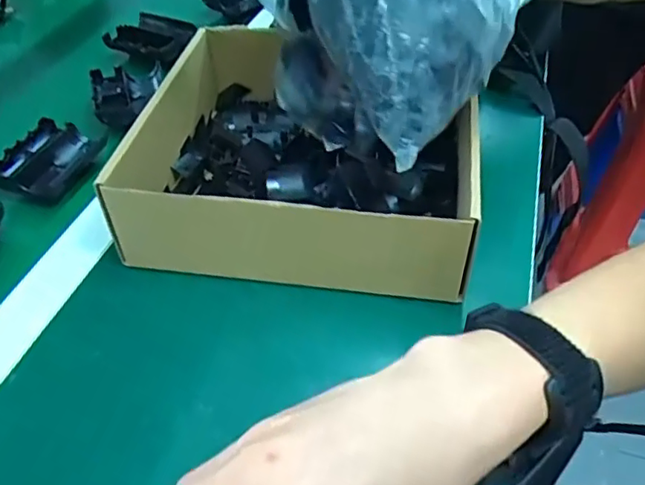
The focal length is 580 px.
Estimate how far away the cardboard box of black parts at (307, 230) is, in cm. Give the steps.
Opposite edges: (96, 180), (480, 223)
Actual size ~ 30.0 cm
Size in the image = sqrt((480 - 96)**2 + (223 - 180)**2) = 386 px
Depth = focal length * actual size / size in the image = 580 * 30.0 / 386 = 45.1 cm
